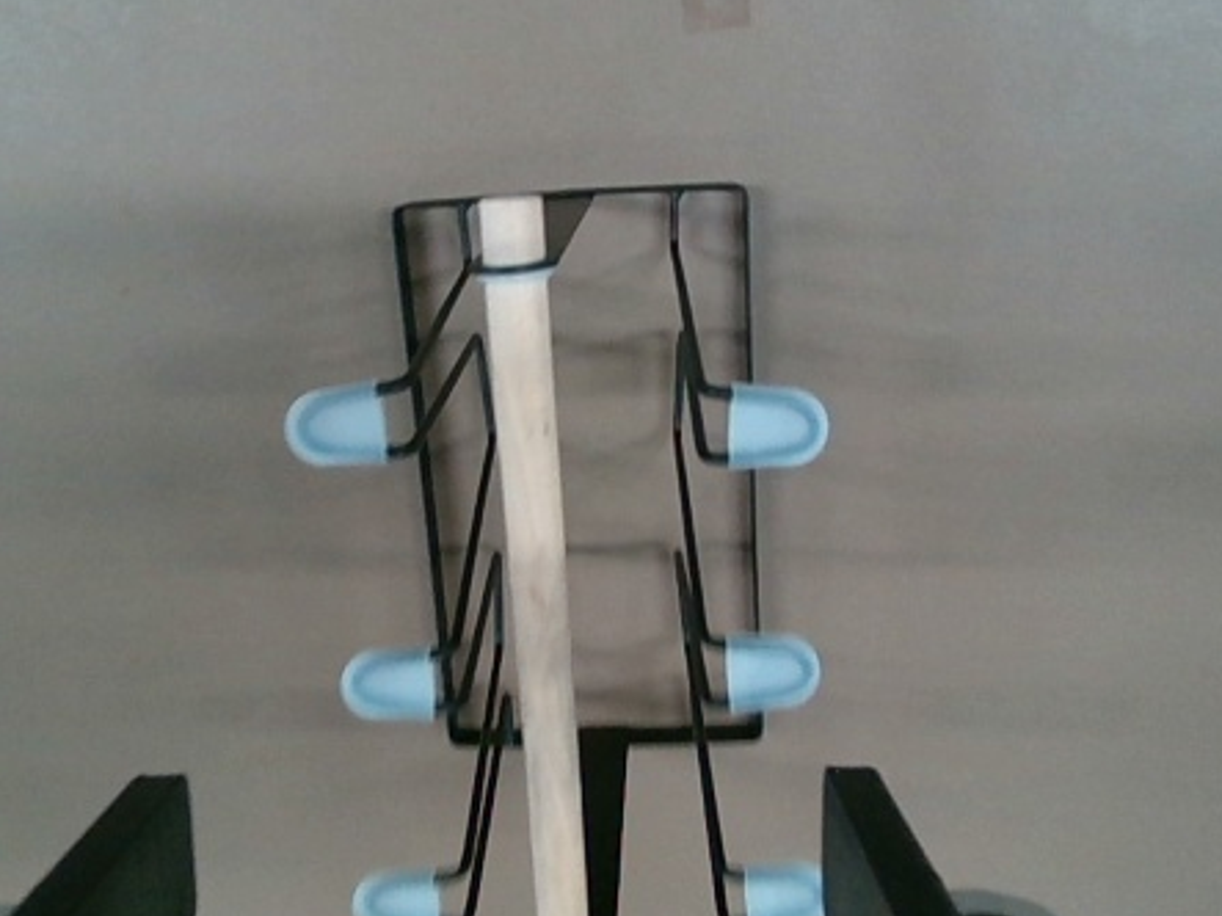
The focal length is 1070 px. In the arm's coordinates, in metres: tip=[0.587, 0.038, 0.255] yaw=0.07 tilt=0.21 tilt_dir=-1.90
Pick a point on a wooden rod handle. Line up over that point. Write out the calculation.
Wooden rod handle: pixel (539, 652)
Where the gripper would land: (569, 534)
Error right in the picture ≈ -0.007 m
Error up in the picture ≈ -0.030 m
Picture right, in the arm's axes = (cos(yaw), sin(yaw)) = (cos(0.07), sin(0.07)) = (0.998, 0.070)
Picture up, in the arm's axes = (-sin(yaw), cos(yaw)) = (-0.070, 0.998)
Move = error right × picture right + error up × picture up = -0.007 × (0.998, 0.070) + (-0.030) × (-0.070, 0.998) = (-0.005, -0.030) m
Target = tip + move = (0.587, 0.038) + (-0.005, -0.030) = (0.582, 0.008) m
Length of the move = √((-0.005)² + (-0.030)²) = 0.030 m
Lined up before the move (within 0.02 m)? 0.030 ≥ 0.02, so no
